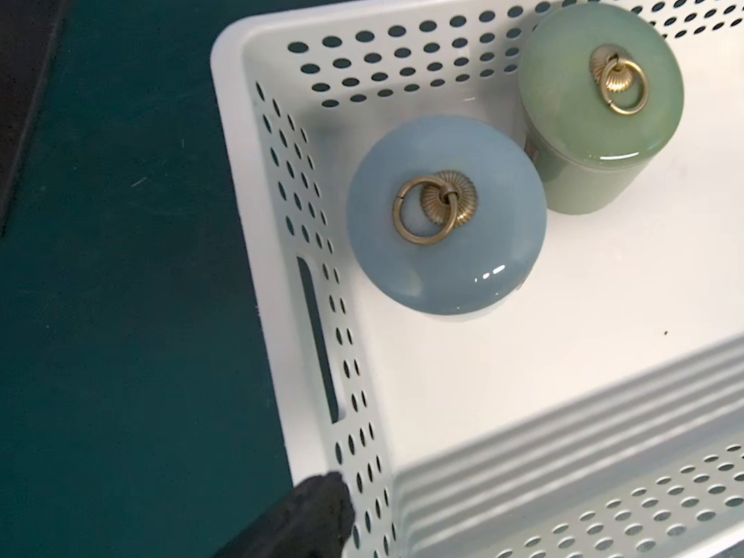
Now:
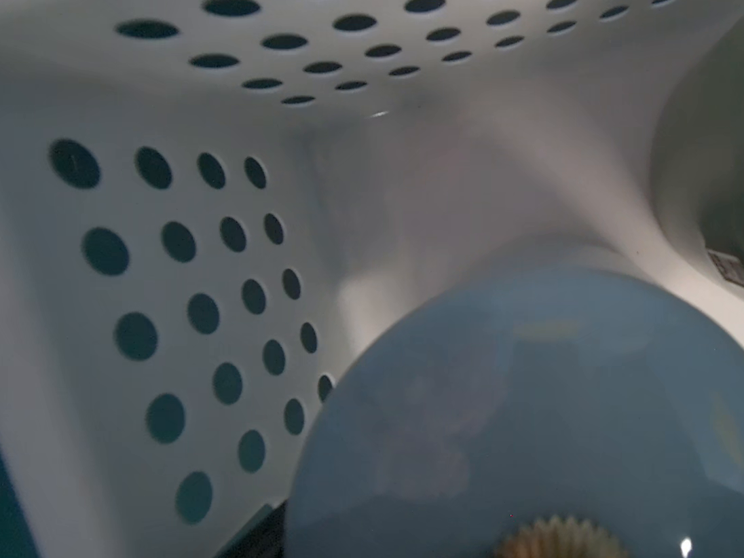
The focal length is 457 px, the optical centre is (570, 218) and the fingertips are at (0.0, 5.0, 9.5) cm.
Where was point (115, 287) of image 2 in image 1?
[268, 136]
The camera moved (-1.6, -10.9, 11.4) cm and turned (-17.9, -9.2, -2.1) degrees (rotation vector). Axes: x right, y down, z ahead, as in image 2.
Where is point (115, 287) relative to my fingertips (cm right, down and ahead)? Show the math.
In image 1: (268, 136)
Lens distortion: small
Without the rotation = (268, 136) rotated by (17.9, 9.2, 2.1) degrees = (344, -21)
Parallax in y = -21 - 287 = -308 px
Pixels from centre = -21 - 218 = -239 px
Depth = (focal length * move down - pixels from centre * move ahead) / parallax = (457 * (-10.9) - (-239) * 11.4) / (-308) = (-4981.3 - (-2724.6)) / (-308) = -2256.7 / (-308) = 7.3 cm
Right of the camera = (x - centre x) * depth / focal length = (115 - 570) * 7.3 / 457 = -7.3 cm
Down from the camera = (y - centre y) * depth / focal length = (287 - 218) * 7.3 / 457 = 1.1 cm
Offset = (right, down, depth) - fingertips = (-7.3, 1.1, 7.3) - (0.0, 5.0, 9.5) = (-7.3, -3.9, -2.2) cm
If I closed now, would that point be between the fingertips? no
